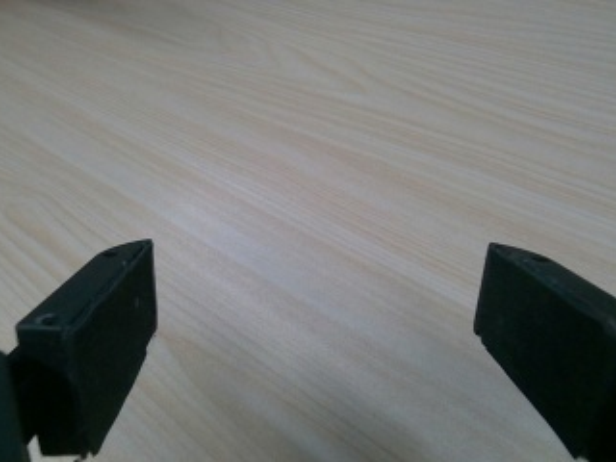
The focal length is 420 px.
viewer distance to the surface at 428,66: 10 inches
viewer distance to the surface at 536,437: 5 inches
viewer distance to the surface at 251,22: 11 inches
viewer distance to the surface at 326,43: 11 inches
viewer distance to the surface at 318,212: 7 inches
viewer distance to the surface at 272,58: 10 inches
